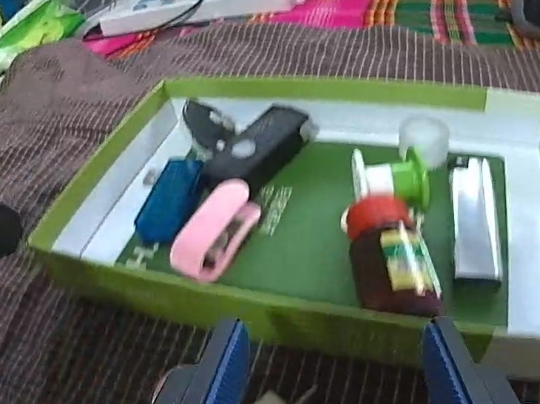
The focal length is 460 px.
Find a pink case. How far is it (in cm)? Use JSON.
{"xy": [217, 236], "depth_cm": 19.0}
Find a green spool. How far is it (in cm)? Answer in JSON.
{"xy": [409, 177], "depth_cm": 20.1}
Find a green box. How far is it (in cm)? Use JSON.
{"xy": [261, 310], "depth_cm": 15.5}
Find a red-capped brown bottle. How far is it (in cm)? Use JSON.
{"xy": [394, 258], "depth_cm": 16.1}
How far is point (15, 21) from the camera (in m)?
0.467
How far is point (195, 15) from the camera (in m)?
0.471
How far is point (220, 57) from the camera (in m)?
0.352
